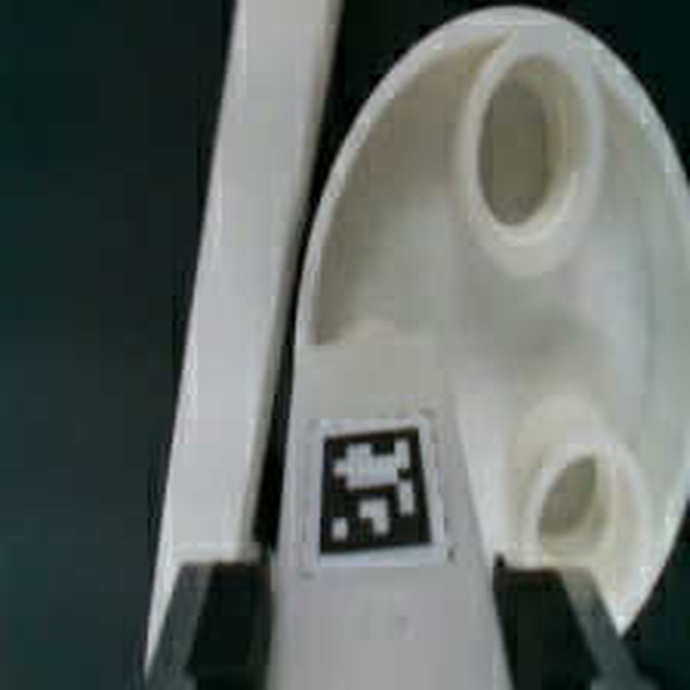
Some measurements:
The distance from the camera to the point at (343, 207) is 13.9 cm.
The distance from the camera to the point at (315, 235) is 12.0 cm.
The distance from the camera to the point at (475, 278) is 14.2 cm.
